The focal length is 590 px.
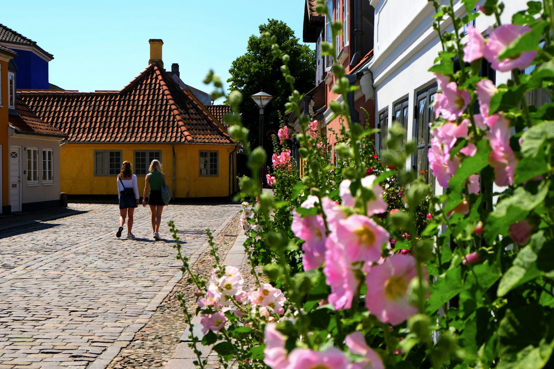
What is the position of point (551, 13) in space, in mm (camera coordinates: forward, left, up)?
(1136, -527, 328)

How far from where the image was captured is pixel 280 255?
1235mm

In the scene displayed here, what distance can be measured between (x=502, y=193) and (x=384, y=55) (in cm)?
723

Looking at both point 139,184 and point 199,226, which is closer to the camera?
point 199,226

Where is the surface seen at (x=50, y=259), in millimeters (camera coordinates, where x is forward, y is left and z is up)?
(10547, 4014, -1334)

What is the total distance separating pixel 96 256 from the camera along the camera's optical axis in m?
10.9

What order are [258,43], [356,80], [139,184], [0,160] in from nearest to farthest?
[356,80] → [0,160] → [139,184] → [258,43]

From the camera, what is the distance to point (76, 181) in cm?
2913

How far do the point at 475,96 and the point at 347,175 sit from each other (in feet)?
1.84

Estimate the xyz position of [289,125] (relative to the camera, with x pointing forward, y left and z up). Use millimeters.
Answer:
(25055, -519, 2482)

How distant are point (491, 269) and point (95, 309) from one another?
20.4 feet

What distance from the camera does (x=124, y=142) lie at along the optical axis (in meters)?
28.1

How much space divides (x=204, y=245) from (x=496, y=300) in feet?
37.6

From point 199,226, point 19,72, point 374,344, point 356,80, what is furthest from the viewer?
point 19,72

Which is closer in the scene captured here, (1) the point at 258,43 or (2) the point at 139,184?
(2) the point at 139,184

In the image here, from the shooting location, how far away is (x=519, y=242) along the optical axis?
1305mm

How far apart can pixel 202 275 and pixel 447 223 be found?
7.69m

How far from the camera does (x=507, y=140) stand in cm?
132

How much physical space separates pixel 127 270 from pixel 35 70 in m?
30.1

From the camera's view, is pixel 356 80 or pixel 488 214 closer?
pixel 488 214

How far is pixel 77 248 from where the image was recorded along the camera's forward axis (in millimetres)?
12008

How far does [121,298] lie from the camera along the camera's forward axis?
752 cm

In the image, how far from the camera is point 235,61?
1737 inches
